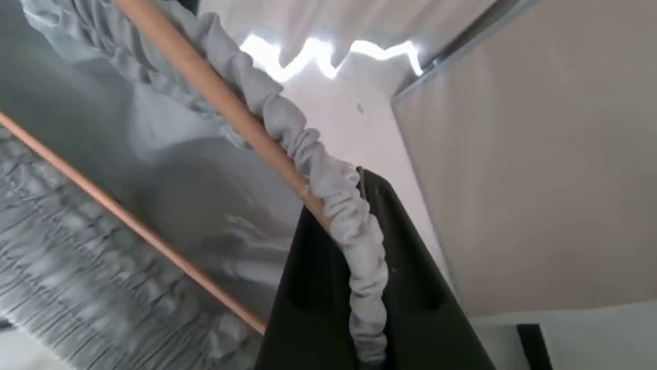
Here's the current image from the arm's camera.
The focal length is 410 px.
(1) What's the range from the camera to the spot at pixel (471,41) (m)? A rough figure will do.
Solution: 1.32
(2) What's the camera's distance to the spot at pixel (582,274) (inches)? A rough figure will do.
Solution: 42
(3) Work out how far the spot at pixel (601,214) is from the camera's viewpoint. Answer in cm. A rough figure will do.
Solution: 102
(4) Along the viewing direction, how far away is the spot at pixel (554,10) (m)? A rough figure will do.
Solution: 1.08
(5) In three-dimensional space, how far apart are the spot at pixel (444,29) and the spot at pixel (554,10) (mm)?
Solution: 434
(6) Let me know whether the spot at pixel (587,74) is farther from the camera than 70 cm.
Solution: yes
